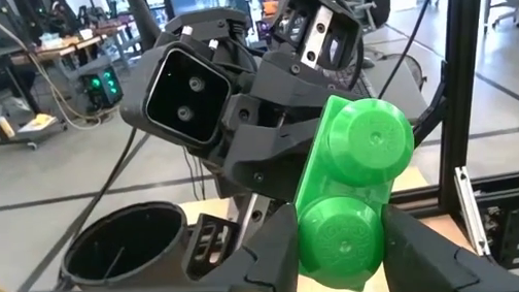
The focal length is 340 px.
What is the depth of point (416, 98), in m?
0.959
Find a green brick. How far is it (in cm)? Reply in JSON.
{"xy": [361, 151], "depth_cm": 9.9}
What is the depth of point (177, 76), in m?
0.178
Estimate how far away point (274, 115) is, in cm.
19.0
